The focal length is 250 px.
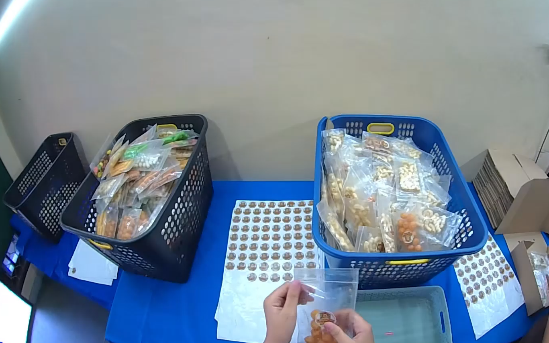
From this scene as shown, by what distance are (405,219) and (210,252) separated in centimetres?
65.2

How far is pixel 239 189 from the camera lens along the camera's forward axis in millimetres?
1084

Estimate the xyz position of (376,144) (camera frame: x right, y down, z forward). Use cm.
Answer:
(33.2, -9.1, 75.3)

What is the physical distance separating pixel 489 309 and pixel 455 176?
51.6 cm

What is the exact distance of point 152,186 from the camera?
2.386ft

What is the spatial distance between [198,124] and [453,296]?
1.074 metres

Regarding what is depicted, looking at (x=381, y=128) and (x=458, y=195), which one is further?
(x=381, y=128)

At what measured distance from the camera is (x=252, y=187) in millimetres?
1088

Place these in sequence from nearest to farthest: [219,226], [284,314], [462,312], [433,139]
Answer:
[284,314]
[462,312]
[433,139]
[219,226]

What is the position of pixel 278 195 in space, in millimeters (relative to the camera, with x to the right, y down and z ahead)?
(15, 100, 1035)

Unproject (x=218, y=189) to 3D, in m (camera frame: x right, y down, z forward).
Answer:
(-0.254, 0.080, 1.086)

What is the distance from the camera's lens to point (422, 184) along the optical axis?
0.657 meters

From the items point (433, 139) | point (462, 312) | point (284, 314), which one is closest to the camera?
point (284, 314)

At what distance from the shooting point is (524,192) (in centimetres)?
55.5

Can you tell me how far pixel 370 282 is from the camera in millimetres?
600

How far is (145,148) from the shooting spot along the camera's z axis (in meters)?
0.776

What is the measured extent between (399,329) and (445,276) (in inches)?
10.04

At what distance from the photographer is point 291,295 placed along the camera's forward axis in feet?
1.134

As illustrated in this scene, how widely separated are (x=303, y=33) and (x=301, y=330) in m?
0.792

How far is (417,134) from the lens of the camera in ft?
2.616

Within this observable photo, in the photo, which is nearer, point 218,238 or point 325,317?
point 325,317

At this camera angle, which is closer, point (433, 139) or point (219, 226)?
point (433, 139)

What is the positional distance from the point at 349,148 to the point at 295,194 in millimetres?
341
